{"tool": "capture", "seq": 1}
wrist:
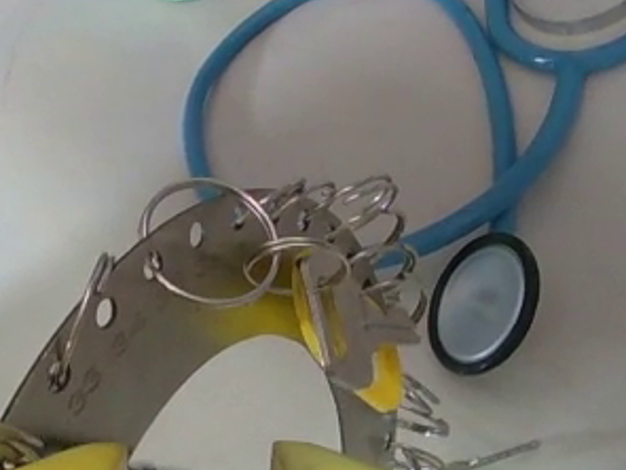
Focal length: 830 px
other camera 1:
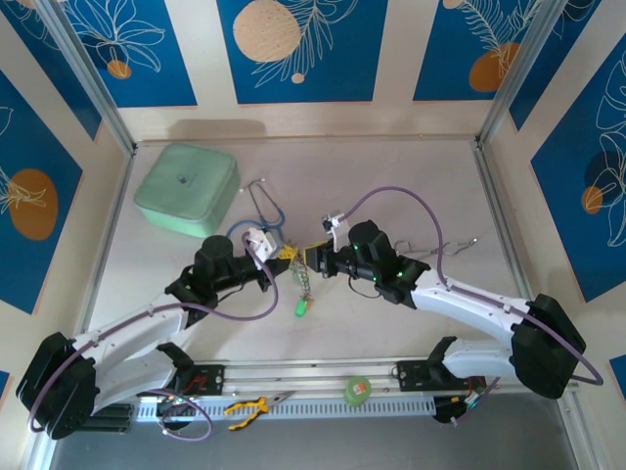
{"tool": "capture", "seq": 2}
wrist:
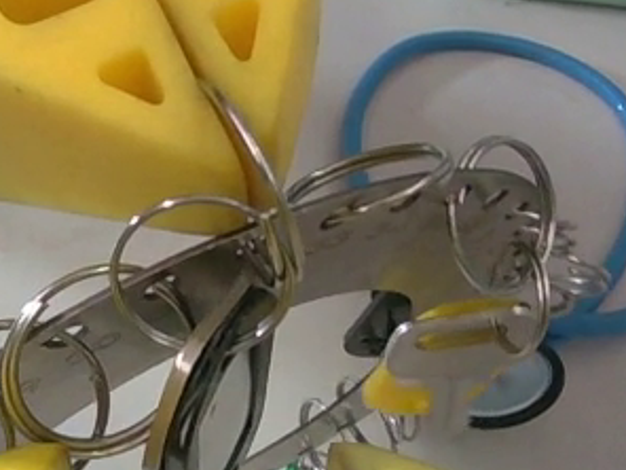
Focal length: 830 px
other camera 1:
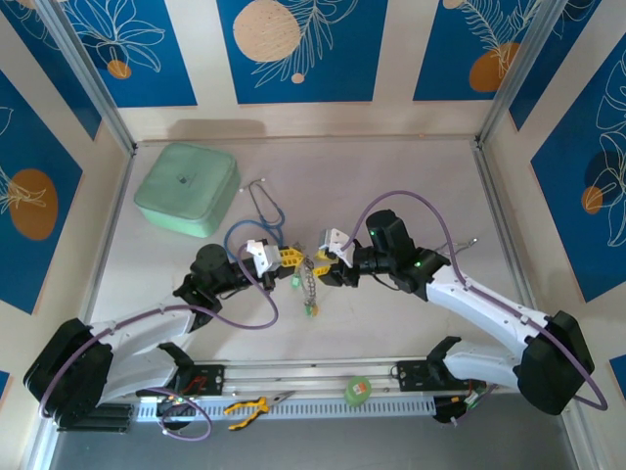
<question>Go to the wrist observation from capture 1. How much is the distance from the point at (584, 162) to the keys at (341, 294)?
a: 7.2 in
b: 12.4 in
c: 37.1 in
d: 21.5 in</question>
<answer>a</answer>
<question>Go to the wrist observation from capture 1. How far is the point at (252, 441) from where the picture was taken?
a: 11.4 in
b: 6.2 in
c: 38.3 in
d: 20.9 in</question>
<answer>a</answer>
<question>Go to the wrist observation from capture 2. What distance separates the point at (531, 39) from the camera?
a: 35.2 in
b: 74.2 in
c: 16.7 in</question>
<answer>c</answer>
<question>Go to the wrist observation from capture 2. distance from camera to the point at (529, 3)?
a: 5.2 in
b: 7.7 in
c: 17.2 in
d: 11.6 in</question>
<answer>c</answer>
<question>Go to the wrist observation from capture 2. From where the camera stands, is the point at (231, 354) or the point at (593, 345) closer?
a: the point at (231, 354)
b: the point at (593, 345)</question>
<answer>a</answer>
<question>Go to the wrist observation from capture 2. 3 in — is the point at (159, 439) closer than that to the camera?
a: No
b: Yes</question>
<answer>a</answer>
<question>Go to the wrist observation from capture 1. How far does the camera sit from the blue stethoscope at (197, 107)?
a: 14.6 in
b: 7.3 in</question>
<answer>a</answer>
